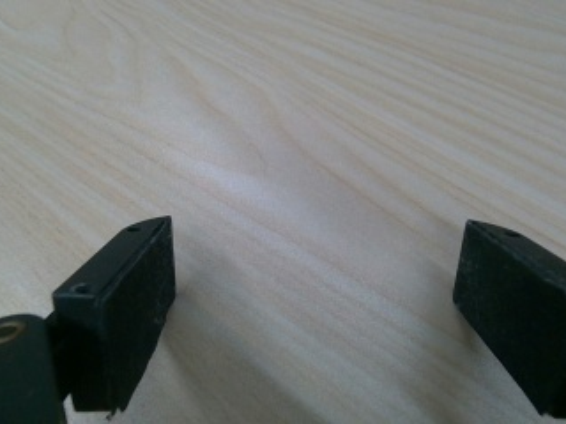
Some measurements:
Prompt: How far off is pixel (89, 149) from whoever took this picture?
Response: I'd say 5.0 in.

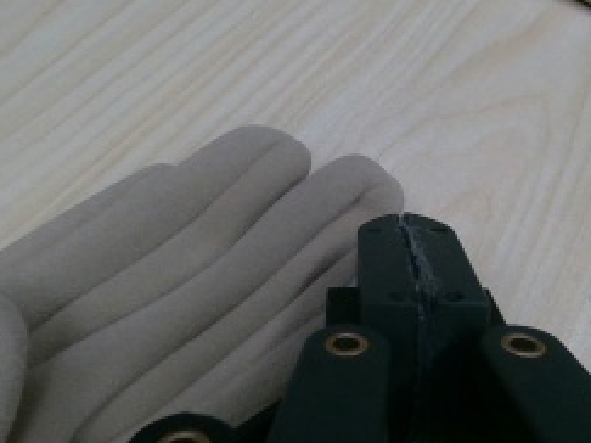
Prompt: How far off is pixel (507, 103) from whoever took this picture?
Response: I'd say 5.6 in.

